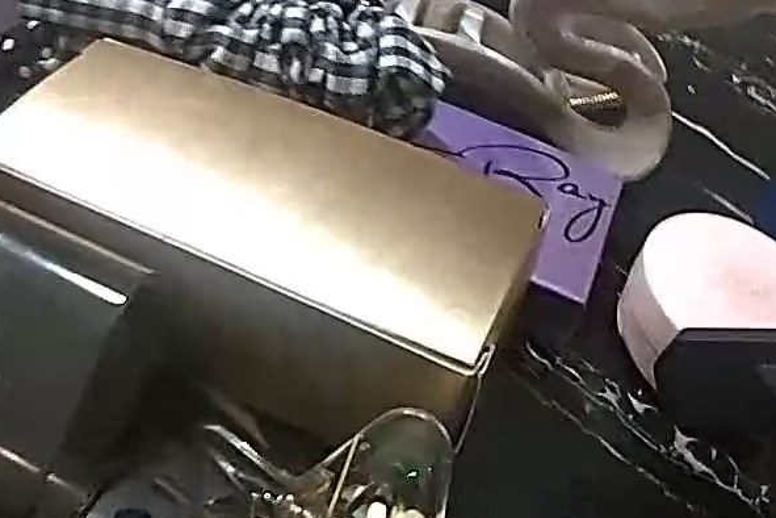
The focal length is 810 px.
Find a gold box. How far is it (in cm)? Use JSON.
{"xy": [340, 271], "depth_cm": 12.4}
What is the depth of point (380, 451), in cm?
10.5
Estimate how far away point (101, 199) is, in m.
0.129
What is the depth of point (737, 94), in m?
0.263
